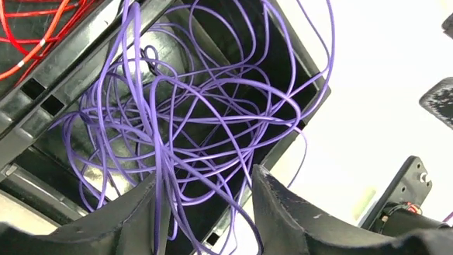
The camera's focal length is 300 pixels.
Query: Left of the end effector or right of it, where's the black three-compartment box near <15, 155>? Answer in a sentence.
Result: To line up with the black three-compartment box near <15, 155>, the gripper must shift left.
